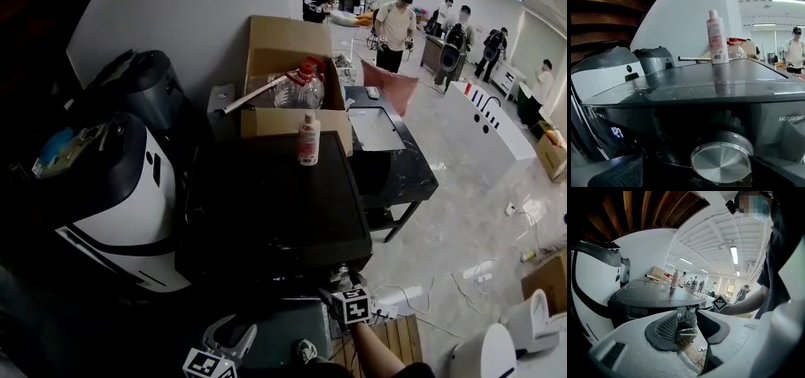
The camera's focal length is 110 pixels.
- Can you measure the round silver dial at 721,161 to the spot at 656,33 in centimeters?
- 184.6 cm
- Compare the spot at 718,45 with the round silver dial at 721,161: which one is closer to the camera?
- The round silver dial at 721,161
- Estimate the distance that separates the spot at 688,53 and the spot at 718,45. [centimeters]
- 124.1 cm
